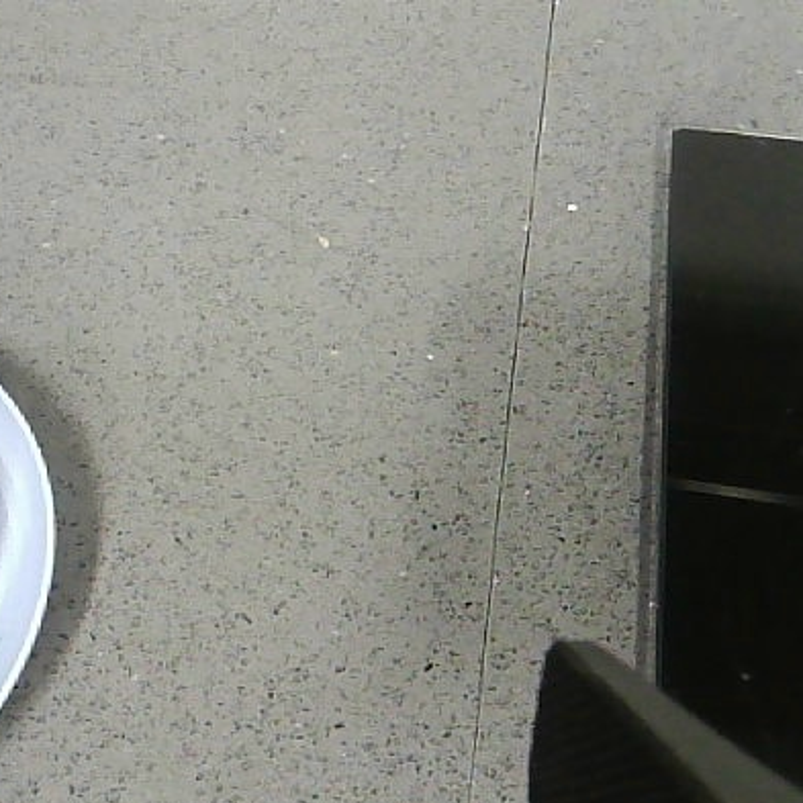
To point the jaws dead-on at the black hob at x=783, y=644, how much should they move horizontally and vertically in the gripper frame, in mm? right: 188, then down: 123
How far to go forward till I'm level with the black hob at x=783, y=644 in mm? 214
